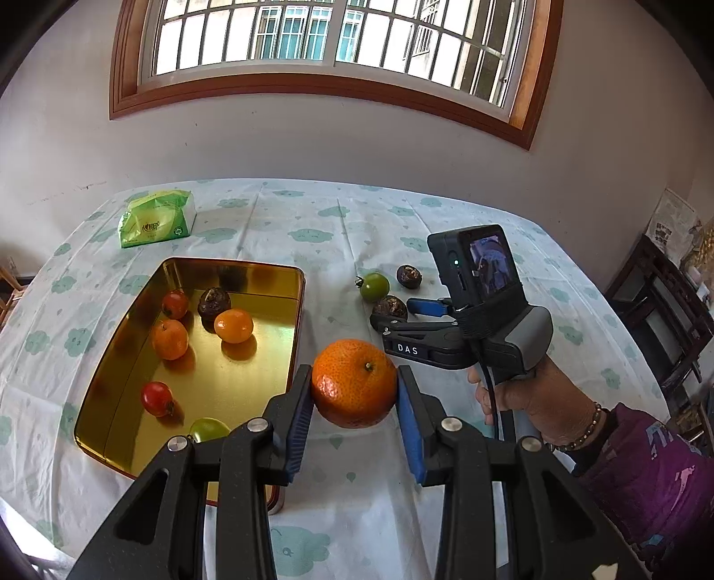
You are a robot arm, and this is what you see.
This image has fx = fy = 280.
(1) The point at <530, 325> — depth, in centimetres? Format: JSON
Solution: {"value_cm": 17.7}
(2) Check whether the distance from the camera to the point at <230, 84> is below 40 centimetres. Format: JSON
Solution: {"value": false}
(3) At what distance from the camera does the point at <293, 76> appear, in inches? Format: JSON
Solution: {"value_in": 22.9}
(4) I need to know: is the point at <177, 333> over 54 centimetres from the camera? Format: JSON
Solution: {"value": false}
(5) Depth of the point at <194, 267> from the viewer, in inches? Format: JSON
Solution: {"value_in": 11.0}
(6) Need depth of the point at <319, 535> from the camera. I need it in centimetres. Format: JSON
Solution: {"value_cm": 14.9}
